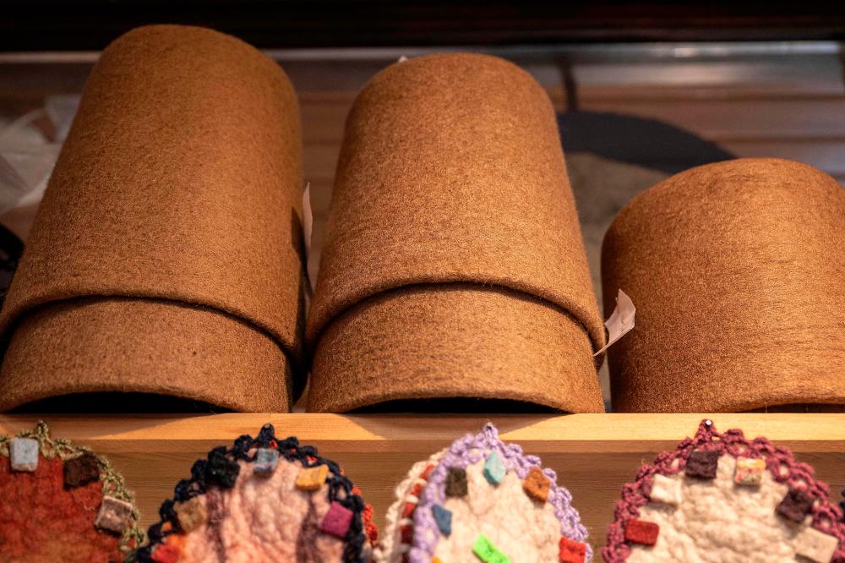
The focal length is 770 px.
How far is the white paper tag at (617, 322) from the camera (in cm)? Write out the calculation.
Opposite edges: (622, 290), (595, 356)
Actual span ≈ 6.7 cm
Apparent span = √((622 - 595)² + (356 - 290)²) = 71 px
Distance from the camera = focal length × actual span / apparent span = 770 × 6.7 / 71 = 72.7 cm
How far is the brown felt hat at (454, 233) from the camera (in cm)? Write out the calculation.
Opposite edges: (454, 53), (454, 405)
Actual span ≈ 29.2 cm
Apparent span = 405 - 53 = 352 px
Distance from the camera = focal length × actual span / apparent span = 770 × 29.2 / 352 = 63.9 cm
